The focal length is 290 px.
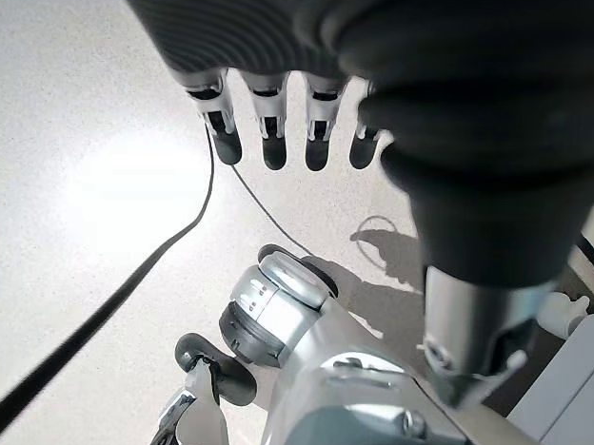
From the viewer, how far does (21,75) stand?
22.78 inches

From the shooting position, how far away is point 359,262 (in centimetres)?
68.8

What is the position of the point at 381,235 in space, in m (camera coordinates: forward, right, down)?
(0.695, 0.199, 0.031)

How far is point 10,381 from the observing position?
552mm

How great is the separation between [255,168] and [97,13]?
41.3 centimetres

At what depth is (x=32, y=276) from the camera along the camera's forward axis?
564mm

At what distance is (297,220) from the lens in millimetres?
680

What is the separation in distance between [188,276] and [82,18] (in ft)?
1.769

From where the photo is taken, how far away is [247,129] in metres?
0.678

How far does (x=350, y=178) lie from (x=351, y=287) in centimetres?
25.9

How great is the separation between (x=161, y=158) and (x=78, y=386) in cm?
49.2

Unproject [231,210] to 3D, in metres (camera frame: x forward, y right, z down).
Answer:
(0.609, -0.137, -0.024)

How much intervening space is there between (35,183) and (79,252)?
0.513 ft

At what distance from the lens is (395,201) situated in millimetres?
703

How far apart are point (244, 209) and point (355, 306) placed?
34.5 centimetres

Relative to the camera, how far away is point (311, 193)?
69.0 cm

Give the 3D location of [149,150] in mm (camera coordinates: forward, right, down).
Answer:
(593, -295, -142)

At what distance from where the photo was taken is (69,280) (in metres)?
0.569
